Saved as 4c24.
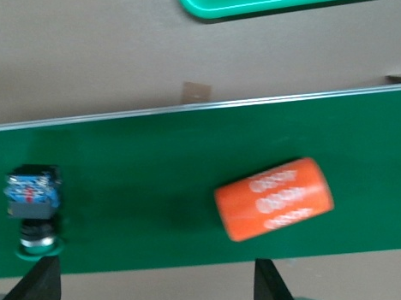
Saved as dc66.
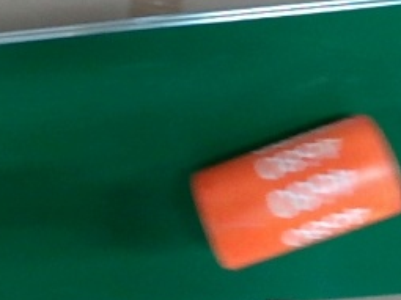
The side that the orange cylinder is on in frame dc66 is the right.
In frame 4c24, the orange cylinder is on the right.
